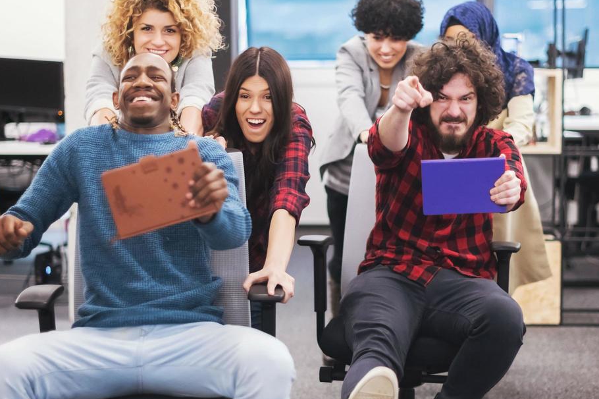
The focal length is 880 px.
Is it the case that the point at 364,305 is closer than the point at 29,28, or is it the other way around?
the point at 364,305

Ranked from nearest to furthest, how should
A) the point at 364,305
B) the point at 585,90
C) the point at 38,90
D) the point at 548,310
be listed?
the point at 364,305 → the point at 548,310 → the point at 38,90 → the point at 585,90

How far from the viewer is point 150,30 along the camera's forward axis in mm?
2465

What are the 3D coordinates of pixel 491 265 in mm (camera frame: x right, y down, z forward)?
(514, 177, 2354)

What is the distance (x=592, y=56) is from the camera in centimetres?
625

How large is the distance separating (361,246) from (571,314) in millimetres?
2265

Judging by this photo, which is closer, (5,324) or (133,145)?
(133,145)

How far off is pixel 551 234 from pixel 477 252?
6.73ft

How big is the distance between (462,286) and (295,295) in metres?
2.68

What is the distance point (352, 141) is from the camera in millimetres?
3108

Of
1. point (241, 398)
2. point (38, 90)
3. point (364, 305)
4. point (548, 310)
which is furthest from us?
point (38, 90)

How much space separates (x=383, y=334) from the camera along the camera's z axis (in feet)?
6.70

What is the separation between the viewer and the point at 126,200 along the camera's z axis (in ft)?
5.50

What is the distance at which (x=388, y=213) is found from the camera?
236 cm

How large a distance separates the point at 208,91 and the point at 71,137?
2.07ft

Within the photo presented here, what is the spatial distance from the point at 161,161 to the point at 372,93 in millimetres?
1569

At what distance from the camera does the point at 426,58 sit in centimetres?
239

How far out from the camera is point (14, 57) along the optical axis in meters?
6.26

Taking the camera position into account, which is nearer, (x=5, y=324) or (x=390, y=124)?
(x=390, y=124)

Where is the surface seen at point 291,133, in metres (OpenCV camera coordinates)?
(-0.02, -0.17, 2.33)

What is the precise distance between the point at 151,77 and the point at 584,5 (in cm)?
504

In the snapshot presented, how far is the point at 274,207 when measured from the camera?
2.24 m

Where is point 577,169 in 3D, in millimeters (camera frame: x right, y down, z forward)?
(2034, -219, 6425)
